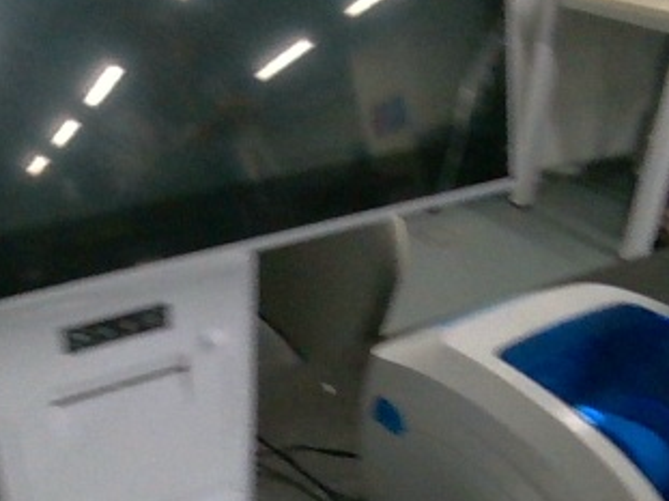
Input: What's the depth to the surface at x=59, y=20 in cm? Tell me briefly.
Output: It's roughly 28.2 cm from the lens.
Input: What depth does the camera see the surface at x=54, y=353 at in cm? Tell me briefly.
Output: It's roughly 34.2 cm from the lens.
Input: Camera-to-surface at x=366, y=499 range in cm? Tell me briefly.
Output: Its depth is about 56.4 cm.
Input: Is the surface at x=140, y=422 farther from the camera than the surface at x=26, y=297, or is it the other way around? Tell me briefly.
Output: The surface at x=140, y=422, by depth.
